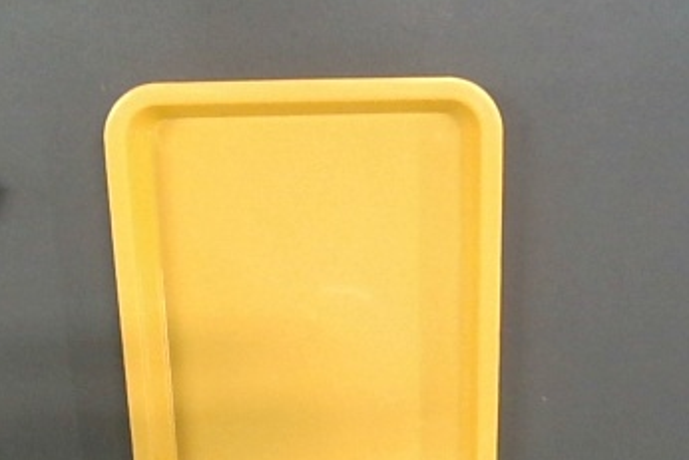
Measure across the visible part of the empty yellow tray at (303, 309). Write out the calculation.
Physical size: about 26.8 cm
Opposite edges: (120, 312), (501, 306)
Apparent size = sqrt((501 - 120)^2 + (312 - 306)^2) = 381 px
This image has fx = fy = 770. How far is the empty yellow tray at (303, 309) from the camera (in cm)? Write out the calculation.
Depth = focal length * physical size / apparent size = 770 * 26.8 / 381 = 54.2 cm
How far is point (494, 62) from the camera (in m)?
0.528
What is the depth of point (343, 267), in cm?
56.0
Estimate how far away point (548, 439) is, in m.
0.589
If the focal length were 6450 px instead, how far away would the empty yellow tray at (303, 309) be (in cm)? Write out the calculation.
Depth = focal length * physical size / apparent size = 6450 * 26.8 / 381 = 453.7 cm
